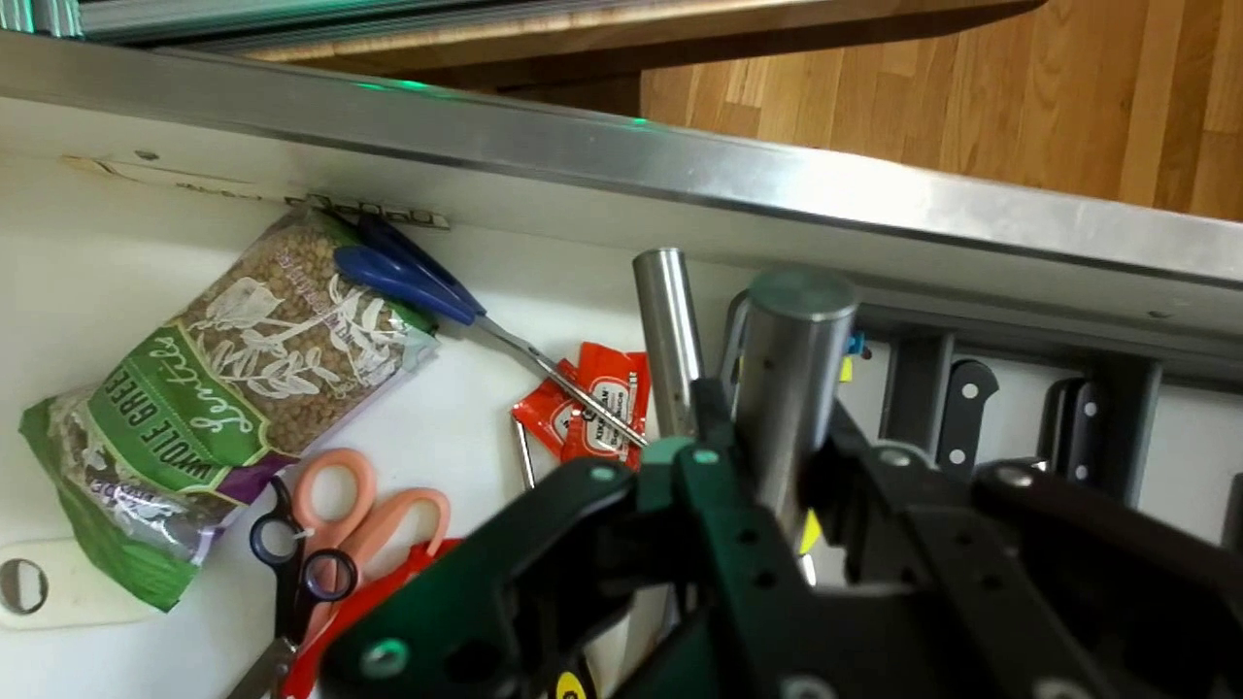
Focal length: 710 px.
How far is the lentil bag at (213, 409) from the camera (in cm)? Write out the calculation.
Actual span ≈ 19.4 cm
Endpoints: (74, 530), (356, 286)
Span in the image = √((356 − 74)² + (530 − 286)²) = 373 px
Distance from the camera = focal length × actual span / span in the image = 710 × 19.4 / 373 = 36.9 cm
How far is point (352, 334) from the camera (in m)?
0.342
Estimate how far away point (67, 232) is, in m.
0.386
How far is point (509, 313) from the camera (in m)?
0.395
